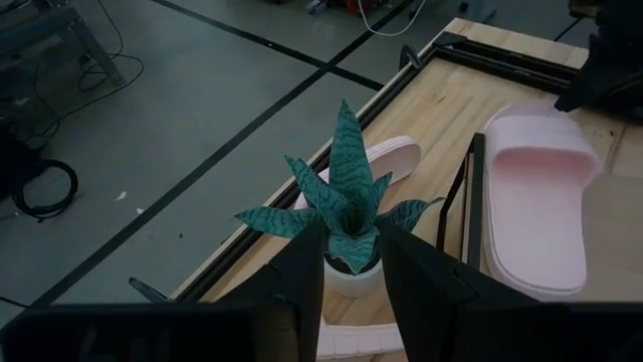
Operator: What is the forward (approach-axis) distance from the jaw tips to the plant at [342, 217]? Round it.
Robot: Around 23 centimeters forward.
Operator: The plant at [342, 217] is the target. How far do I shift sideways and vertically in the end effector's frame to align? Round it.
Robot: Shift 1 centimeter right and 10 centimeters down.
